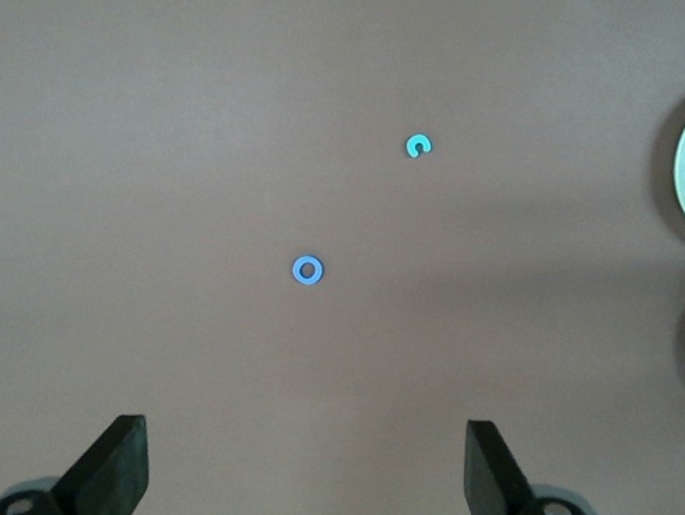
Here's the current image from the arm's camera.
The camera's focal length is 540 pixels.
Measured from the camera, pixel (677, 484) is 65.9 cm away.
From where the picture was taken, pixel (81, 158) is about 59.7 cm away.
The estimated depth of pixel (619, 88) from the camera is 57.1 cm.
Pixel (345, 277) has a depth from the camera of 61.7 cm.
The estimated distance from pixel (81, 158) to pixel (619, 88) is 59.2 cm.
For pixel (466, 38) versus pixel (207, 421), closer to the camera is pixel (466, 38).
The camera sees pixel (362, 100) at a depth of 57.9 cm.
